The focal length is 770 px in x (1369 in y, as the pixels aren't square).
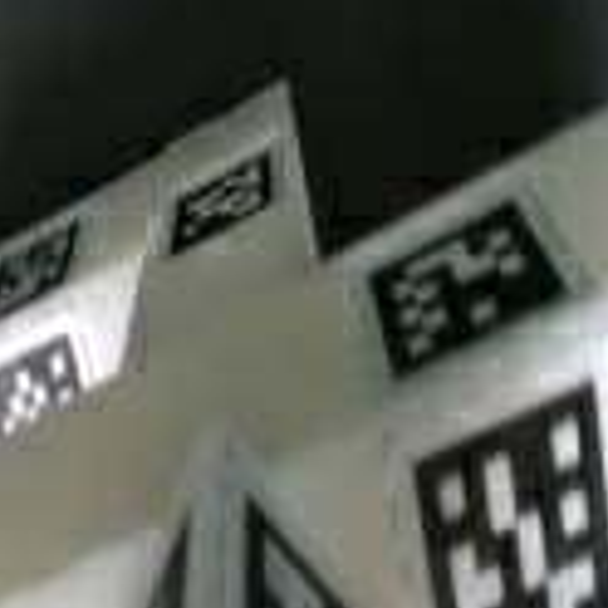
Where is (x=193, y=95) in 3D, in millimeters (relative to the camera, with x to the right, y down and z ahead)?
(-25, -27, 174)

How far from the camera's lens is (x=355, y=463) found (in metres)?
0.088

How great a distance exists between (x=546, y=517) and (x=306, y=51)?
9.9cm

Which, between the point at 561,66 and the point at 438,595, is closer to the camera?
the point at 438,595

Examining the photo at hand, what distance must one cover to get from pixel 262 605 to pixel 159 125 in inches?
4.46

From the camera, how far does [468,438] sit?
0.289 feet

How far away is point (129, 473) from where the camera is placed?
98 millimetres

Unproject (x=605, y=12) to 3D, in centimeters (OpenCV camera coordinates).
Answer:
(6.6, -3.6, 17.7)

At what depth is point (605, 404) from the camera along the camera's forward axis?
0.088 meters

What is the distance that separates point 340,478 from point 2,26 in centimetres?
11.7

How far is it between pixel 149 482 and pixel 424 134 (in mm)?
102

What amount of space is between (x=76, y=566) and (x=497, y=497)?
1.94 inches

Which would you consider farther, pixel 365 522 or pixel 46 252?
pixel 46 252

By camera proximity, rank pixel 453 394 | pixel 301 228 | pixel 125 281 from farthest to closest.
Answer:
1. pixel 125 281
2. pixel 301 228
3. pixel 453 394

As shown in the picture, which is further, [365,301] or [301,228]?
[301,228]

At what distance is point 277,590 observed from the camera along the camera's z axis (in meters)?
0.076

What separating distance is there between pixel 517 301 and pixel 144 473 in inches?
1.83

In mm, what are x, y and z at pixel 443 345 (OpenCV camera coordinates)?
(16, 3, 91)

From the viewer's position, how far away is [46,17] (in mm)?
168

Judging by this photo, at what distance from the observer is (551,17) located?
6.95 inches

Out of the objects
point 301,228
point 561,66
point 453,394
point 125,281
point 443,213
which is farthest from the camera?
point 561,66

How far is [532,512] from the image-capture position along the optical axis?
90 millimetres

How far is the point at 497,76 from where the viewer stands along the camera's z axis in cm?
17.8
